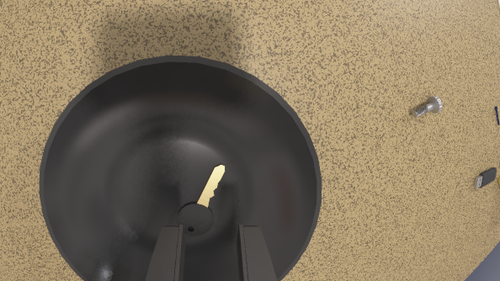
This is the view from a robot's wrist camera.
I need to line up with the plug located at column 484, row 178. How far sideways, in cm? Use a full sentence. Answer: In the left-right direction, the plug located at column 484, row 178 is displaced from the claw by 31.1 cm to the right.
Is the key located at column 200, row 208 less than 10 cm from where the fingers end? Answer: yes
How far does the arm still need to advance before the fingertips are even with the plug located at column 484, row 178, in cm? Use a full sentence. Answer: The plug located at column 484, row 178 lies ahead of the gripper tips, along the gripper axis, by 6.0 cm.
